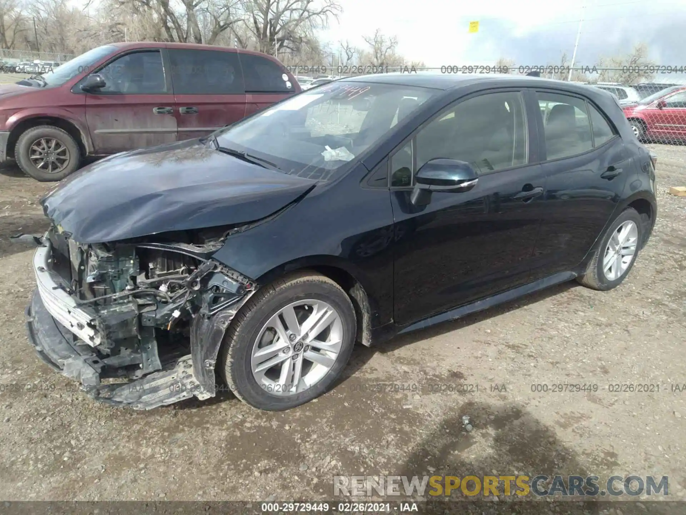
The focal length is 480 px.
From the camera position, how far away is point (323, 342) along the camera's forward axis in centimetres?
271

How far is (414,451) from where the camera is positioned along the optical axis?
2.45 meters

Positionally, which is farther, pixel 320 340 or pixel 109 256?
pixel 320 340

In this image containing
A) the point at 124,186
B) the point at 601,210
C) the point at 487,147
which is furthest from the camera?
the point at 601,210

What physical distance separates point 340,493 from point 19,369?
203 centimetres

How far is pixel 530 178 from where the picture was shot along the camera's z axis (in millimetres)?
3250

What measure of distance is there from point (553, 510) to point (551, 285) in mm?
1957

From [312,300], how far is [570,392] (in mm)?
1754

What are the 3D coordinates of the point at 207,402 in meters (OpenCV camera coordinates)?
(-0.75, 0.80, 2.69)

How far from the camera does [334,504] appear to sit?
2.15 meters

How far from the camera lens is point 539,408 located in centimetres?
284

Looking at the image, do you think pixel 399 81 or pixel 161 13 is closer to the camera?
pixel 399 81

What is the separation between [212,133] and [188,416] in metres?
2.24

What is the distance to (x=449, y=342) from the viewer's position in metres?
3.44

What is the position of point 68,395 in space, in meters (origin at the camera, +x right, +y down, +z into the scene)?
(-1.51, 0.76, 2.66)

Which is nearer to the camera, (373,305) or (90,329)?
(90,329)

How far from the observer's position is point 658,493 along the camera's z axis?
231 centimetres

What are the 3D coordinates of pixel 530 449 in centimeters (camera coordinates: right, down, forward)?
(98, 100, 253)

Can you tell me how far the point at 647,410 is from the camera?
2.89 metres

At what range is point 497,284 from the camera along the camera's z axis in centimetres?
337

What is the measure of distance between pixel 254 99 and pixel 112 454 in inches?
236

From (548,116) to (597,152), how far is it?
0.63 metres

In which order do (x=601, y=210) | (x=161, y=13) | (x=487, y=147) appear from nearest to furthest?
(x=487, y=147)
(x=601, y=210)
(x=161, y=13)
